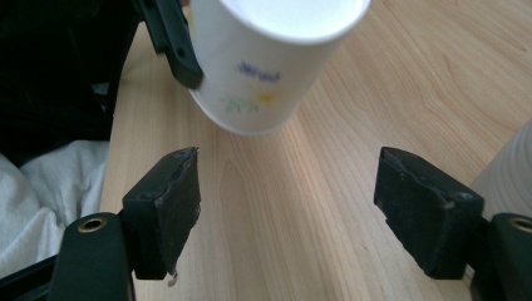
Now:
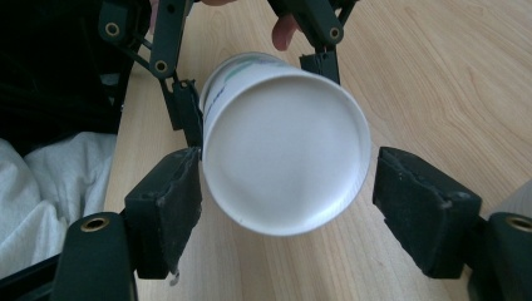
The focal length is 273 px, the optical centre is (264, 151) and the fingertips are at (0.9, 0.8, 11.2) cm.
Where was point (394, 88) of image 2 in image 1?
[374, 80]
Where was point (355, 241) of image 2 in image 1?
[341, 228]
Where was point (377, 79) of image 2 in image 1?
[358, 72]
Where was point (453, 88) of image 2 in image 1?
[431, 76]
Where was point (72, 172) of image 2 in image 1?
[67, 180]
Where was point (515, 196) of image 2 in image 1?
[485, 173]
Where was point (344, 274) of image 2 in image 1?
[331, 260]
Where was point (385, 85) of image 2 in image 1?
[366, 78]
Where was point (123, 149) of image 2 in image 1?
[116, 155]
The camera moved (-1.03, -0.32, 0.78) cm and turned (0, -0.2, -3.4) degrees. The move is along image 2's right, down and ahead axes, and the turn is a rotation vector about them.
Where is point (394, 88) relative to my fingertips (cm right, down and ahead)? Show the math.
In image 1: (374, 80)
Lens distortion: small
Without the rotation = (374, 80) rotated by (0, 0.2, 3.4) degrees = (379, 87)
Disparity in x = 379 − 394 = -15 px
Pixels from centre = 379 − 264 = 115 px
Depth = (focal length × move right − pixels from centre × move ahead) ÷ disparity = (273 × (-1.03) − 115 × 0.78) ÷ (-15) = (-281.19 − 89.7) ÷ (-15) = -370.89 ÷ (-15) = 24.7 cm
Right of the camera = (x − centre x) × depth ÷ focal length = (394 − 264) × 24.7 ÷ 273 = 11.8 cm
Down from the camera = (y − centre y) × depth ÷ focal length = (88 − 151) × 24.7 ÷ 273 = -5.7 cm
From the fingertips = (right, down, depth) − fingertips = (11.8, -5.7, 24.7) − (0.9, 0.8, 11.2) = (10.9, -6.5, 13.5) cm
Would closing now pinch that exact spot? no
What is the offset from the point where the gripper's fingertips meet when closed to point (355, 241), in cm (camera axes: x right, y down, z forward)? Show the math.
In image 1: (341, 228)
Lens distortion: small
Without the rotation = (341, 228) rotated by (0, 0.2, 3.4) degrees = (337, 233)
Disparity in x = 337 − 355 = -18 px
Pixels from centre = 337 − 264 = 73 px
Depth = (focal length × move right − pixels from centre × move ahead) ÷ disparity = (273 × (-1.03) − 73 × 0.78) ÷ (-18) = (-281.19 − 56.94) ÷ (-18) = -338.13 ÷ (-18) = 18.8 cm
Right of the camera = (x − centre x) × depth ÷ focal length = (355 − 264) × 18.8 ÷ 273 = 6.3 cm
Down from the camera = (y − centre y) × depth ÷ focal length = (241 − 151) × 18.8 ÷ 273 = 6.2 cm
From the fingertips = (right, down, depth) − fingertips = (6.3, 6.2, 18.8) − (0.9, 0.8, 11.2) = (5.4, 5.4, 7.6) cm
Would closing now pinch that exact spot? no
